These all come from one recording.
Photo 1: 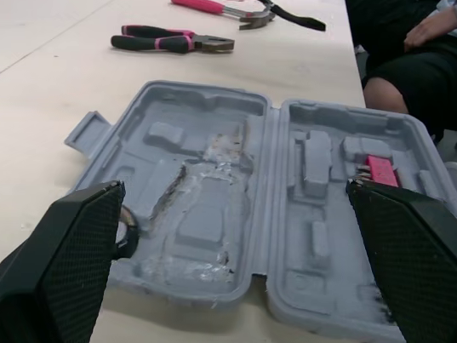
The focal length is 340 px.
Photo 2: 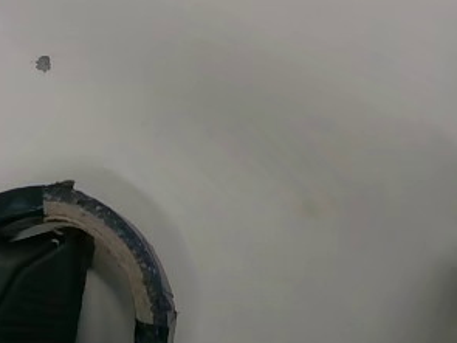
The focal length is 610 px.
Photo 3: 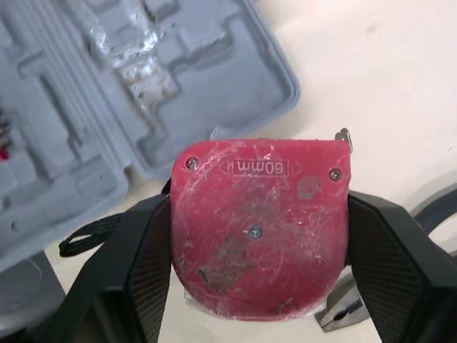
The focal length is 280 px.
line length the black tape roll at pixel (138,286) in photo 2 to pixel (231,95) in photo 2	38 millimetres.
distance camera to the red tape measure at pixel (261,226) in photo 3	88 millimetres.
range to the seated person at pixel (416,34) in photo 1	898 millimetres.
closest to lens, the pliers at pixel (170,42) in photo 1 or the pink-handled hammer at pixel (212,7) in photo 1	The pliers.
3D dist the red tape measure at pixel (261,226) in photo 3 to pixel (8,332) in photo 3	304 millimetres.
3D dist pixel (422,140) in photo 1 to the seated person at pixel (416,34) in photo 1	792 millimetres.
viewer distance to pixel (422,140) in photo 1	273 millimetres.
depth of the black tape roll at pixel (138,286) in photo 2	98 millimetres.
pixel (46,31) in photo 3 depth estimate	190 millimetres.
